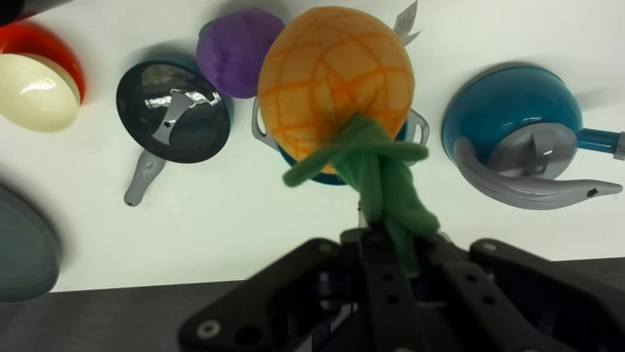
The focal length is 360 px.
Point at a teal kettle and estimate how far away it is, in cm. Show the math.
Location: (515, 135)
Edge pixels: (463, 88), (594, 197)
Apparent size = √((594 - 463)² + (197 - 88)²) = 170 px
Actual size ≈ 14.4 cm
Depth = focal length · actual size / apparent size = 360 · 14.4 / 170 = 30.5 cm
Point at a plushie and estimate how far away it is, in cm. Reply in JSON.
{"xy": [337, 81], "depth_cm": 14.7}
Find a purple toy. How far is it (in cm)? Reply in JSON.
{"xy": [237, 38], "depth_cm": 28.6}
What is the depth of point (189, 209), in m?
0.464
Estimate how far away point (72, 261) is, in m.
0.536
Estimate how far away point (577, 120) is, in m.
0.312
